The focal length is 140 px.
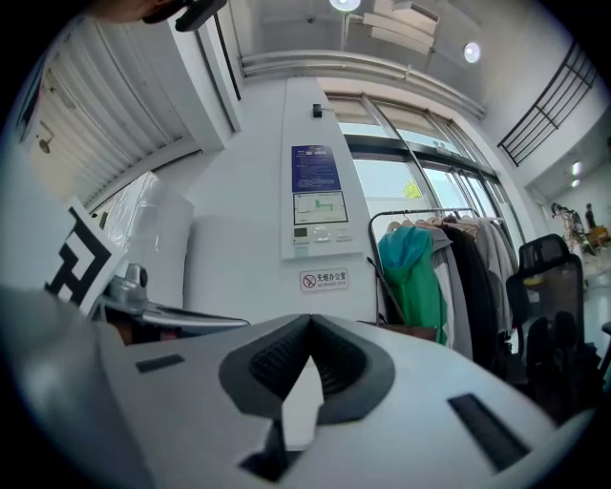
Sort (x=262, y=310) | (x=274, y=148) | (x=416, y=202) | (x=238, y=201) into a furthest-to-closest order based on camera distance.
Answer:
1. (x=416, y=202)
2. (x=274, y=148)
3. (x=238, y=201)
4. (x=262, y=310)

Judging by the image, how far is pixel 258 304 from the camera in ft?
2.229

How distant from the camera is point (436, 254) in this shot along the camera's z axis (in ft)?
1.605

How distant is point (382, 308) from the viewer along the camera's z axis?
0.617 meters

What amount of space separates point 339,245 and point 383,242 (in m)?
0.266

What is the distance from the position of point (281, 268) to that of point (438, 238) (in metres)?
0.756

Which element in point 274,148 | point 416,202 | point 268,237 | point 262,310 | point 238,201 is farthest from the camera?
point 416,202

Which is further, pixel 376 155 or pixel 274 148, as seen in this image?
pixel 376 155

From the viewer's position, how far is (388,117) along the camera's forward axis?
184.7 centimetres

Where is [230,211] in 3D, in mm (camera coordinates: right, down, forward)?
(-492, -202, 839)

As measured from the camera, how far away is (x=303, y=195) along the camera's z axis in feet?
2.708

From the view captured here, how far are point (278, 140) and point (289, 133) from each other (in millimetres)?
131

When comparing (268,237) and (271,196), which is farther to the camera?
(271,196)

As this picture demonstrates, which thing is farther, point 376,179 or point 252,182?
point 376,179

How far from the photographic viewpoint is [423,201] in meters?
1.247

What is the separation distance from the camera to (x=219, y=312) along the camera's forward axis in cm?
66.0

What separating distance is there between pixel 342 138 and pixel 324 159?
0.340 m

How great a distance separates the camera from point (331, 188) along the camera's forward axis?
83.9 centimetres

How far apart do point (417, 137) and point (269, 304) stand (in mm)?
3076

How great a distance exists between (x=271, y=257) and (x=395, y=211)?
0.763m

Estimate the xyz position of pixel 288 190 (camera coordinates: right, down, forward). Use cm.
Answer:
(-11.7, -32.2, 84.0)

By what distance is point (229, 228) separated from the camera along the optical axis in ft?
2.635

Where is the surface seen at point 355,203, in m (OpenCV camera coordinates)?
(0.280, -0.233, 0.808)
